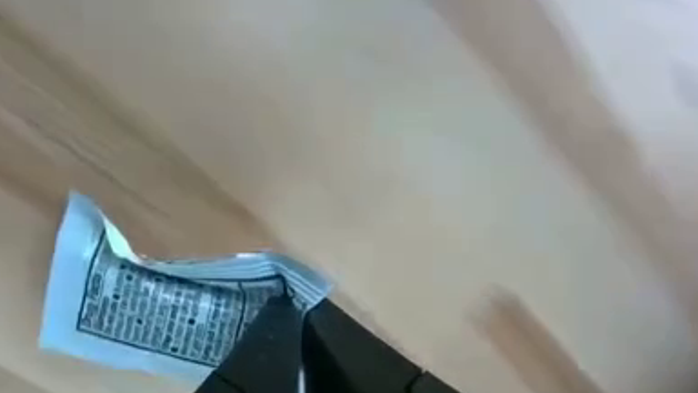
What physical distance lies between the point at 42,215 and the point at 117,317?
2.6cm

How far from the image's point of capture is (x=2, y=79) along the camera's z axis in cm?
9.5

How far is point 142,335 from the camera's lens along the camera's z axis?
11.7cm

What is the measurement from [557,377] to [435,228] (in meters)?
0.067

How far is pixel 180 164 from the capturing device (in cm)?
11.2

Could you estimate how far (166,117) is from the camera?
108 millimetres

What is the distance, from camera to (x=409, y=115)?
128 mm

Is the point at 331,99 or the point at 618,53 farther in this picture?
the point at 618,53

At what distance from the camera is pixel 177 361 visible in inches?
4.75

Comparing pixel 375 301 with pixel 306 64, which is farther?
pixel 375 301

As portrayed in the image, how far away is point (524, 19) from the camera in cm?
13.0

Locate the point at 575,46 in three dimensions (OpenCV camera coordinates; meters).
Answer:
(0.048, -0.032, 0.137)

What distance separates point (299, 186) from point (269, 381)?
0.058 metres

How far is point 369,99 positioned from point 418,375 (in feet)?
0.206

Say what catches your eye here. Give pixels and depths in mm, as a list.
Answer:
- wooden table [549,141]: 144 mm

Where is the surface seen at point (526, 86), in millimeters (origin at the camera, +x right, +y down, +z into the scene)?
(37, -23, 136)

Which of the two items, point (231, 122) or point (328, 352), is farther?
point (231, 122)

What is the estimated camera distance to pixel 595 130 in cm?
14.8
